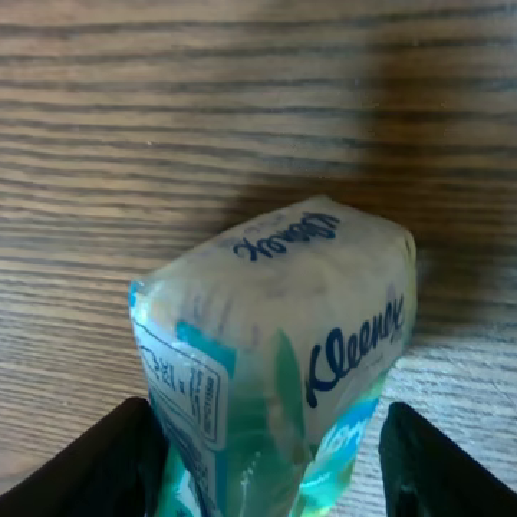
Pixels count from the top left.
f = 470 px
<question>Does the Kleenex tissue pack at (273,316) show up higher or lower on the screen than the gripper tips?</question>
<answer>higher</answer>
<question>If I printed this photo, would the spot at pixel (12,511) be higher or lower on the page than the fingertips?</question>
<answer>lower</answer>
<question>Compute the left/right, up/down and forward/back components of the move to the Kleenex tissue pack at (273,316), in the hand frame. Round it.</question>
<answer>right: 0 cm; up: 3 cm; back: 1 cm</answer>
